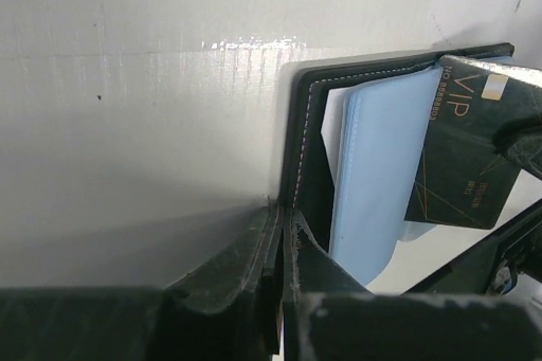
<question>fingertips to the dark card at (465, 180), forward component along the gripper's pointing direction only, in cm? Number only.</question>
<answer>4.0</answer>
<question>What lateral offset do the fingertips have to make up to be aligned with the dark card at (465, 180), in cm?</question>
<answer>right 8.8</answer>
